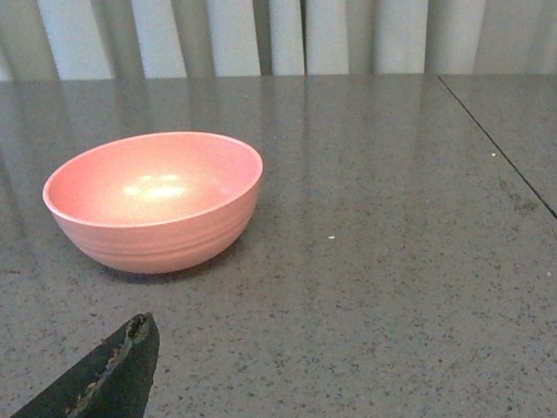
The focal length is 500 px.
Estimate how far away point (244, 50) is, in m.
0.71
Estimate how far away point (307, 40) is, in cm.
71.3
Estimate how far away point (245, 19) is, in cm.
69.4
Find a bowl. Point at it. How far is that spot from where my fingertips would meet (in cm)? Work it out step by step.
Where the fingertips would meet: pixel (343, 323), depth ≈ 10.0 cm
Bowl: pixel (151, 202), depth ≈ 38.6 cm
Forward = object depth − fingertip depth = 38.6 − 10.0 = 28.6 cm
Right of the fingertips ≈ -12.6 cm
Down from the fingertips ≈ -3.0 cm
Straight-line distance = √(forward² + right² + down²) = √(28.6² + (-12.6)² + (-3.0)²) = 31.4 cm
